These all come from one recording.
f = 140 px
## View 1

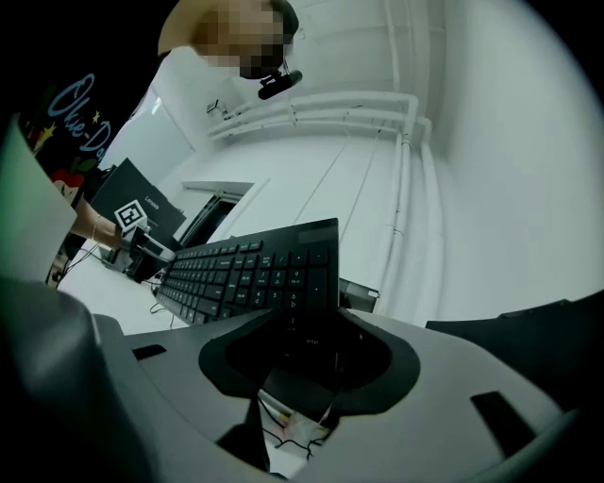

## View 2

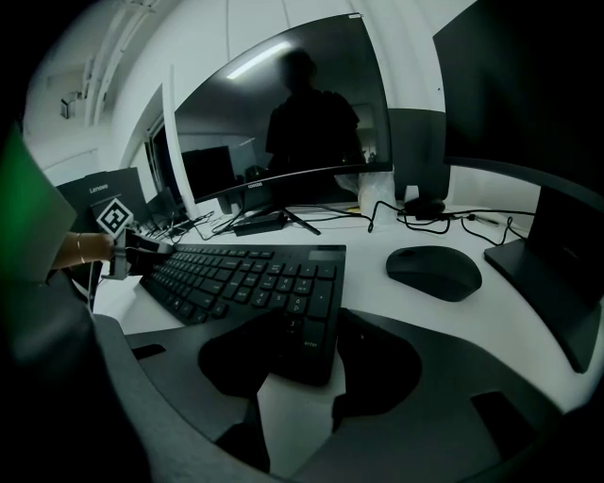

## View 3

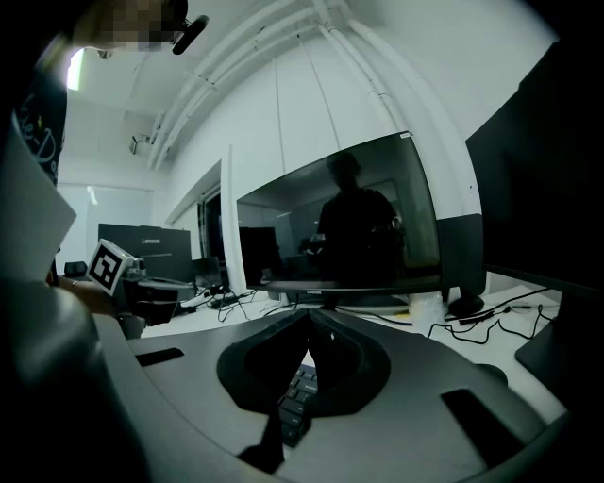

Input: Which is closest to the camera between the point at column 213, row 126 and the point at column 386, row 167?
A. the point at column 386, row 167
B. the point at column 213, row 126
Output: A.
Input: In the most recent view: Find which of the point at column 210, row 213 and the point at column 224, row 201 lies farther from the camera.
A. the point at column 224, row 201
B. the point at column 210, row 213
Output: B.
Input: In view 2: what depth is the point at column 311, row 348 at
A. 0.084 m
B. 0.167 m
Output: A.
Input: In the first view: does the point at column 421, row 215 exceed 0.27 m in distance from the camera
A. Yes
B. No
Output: A.
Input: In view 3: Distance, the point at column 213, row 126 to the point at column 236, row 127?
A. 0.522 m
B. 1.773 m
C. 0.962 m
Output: A.
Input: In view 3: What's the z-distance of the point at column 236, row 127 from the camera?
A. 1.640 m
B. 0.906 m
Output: B.
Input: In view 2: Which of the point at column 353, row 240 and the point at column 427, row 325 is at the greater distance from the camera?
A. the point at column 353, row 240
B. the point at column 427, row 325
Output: A.
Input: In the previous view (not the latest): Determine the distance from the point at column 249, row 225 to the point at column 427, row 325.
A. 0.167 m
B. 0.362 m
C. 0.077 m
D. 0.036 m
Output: B.
